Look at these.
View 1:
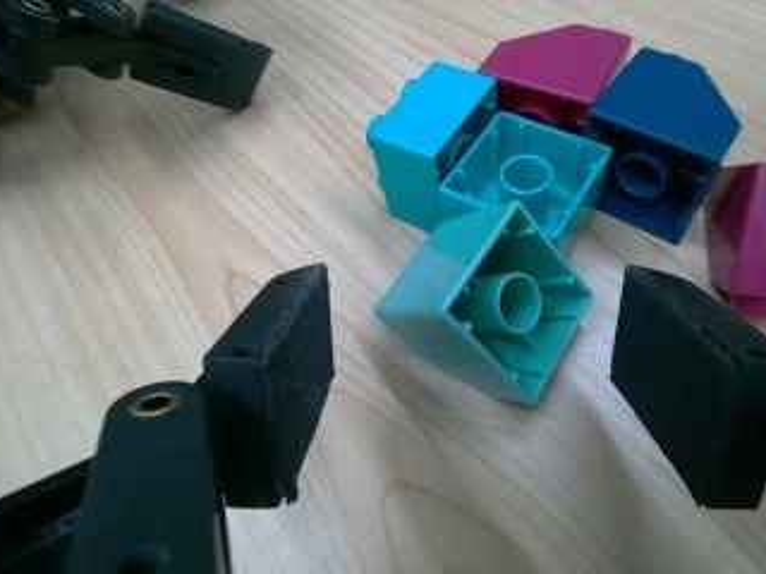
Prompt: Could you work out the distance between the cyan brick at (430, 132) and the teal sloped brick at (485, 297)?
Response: It comes to 4 cm.

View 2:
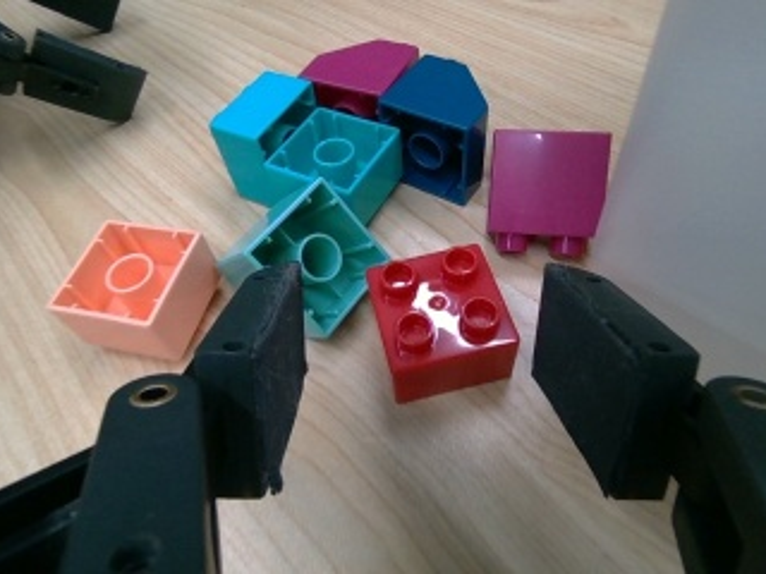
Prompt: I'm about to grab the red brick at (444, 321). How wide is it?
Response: About 3 cm.

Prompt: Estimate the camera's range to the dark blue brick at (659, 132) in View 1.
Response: It's about 12 cm away.

